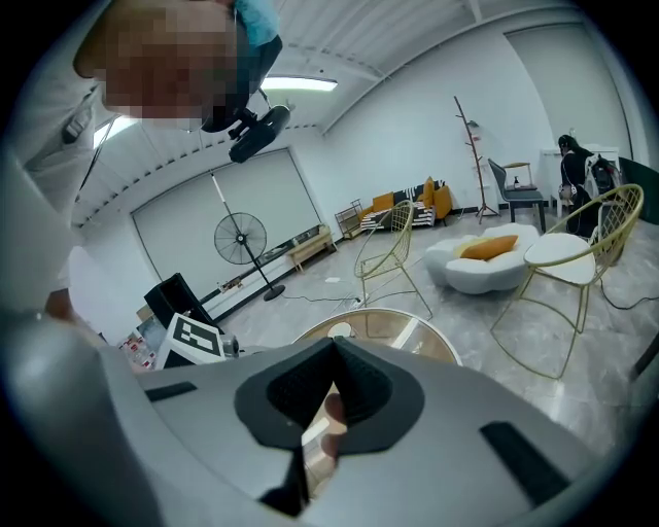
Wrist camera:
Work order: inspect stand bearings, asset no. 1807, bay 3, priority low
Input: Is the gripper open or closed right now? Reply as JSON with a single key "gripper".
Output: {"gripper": "closed"}
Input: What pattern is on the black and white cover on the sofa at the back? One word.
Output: Striped
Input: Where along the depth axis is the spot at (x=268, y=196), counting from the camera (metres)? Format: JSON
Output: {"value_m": 2.90}
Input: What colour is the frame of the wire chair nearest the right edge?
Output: The chair's frame is gold.
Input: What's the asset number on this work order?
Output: The asset number is 1807.
